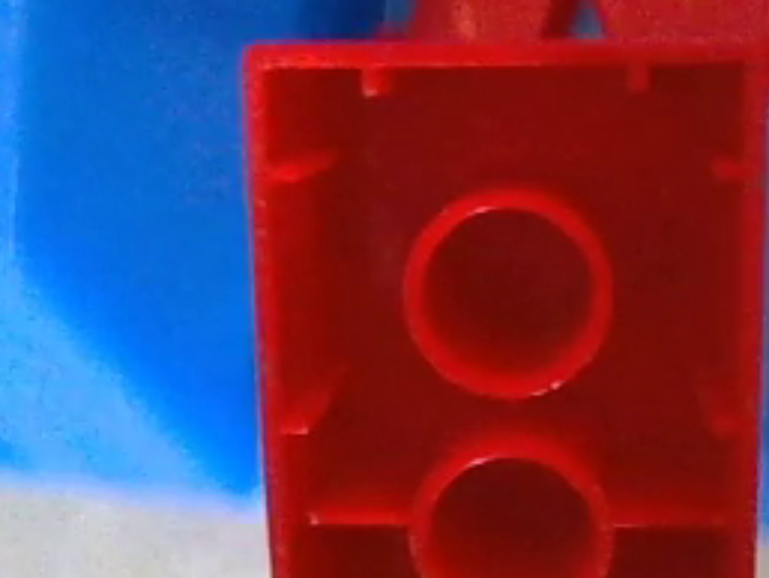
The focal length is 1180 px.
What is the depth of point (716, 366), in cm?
7.4
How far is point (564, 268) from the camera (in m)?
0.07
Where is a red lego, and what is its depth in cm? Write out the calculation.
Location: (504, 501)
Edge pixels: (270, 507), (755, 507)
Apparent size = 755 - 270 = 485 px
Physical size ≈ 3.0 cm
Distance = focal length * physical size / apparent size = 1180 * 3.0 / 485 = 7.3 cm
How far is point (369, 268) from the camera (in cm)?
7.6
